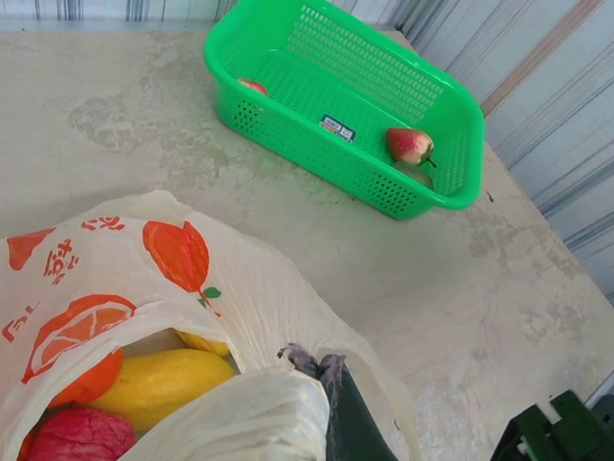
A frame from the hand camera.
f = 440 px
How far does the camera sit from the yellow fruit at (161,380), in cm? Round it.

33 centimetres

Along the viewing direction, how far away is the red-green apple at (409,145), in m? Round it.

0.62 metres

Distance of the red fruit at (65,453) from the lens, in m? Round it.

0.26 metres

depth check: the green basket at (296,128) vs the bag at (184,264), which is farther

The green basket

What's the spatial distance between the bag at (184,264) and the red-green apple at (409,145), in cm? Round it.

43 centimetres

